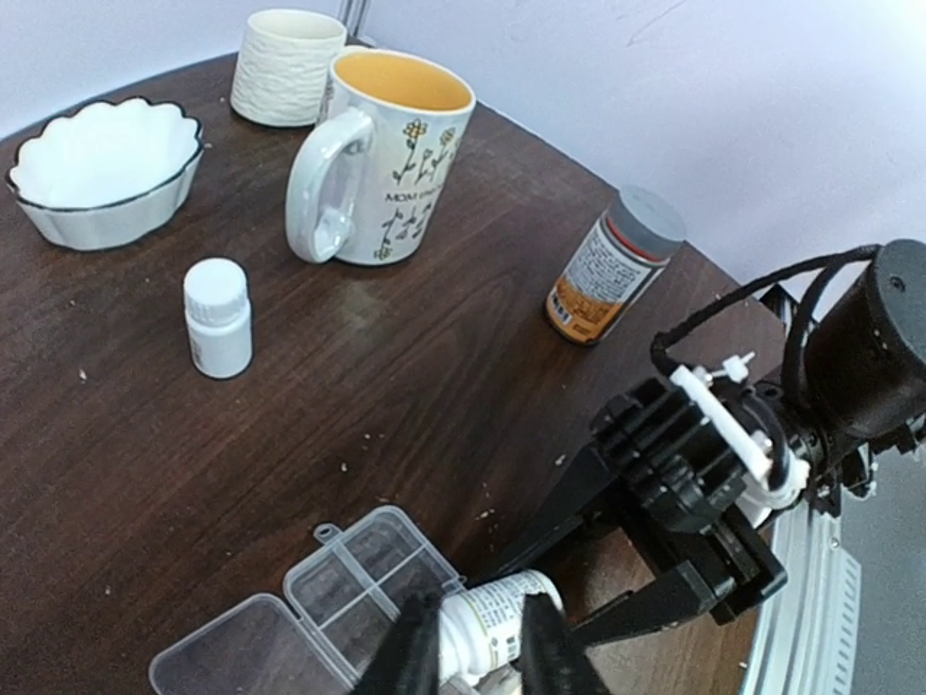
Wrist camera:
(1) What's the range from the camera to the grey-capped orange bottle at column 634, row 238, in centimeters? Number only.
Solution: 26.9
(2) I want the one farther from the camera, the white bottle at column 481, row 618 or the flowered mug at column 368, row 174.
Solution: flowered mug
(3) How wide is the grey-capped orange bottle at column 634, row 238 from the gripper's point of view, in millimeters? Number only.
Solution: 50
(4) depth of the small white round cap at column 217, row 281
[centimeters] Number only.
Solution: 19.6
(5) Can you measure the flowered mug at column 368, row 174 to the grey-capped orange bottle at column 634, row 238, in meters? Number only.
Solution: 0.155
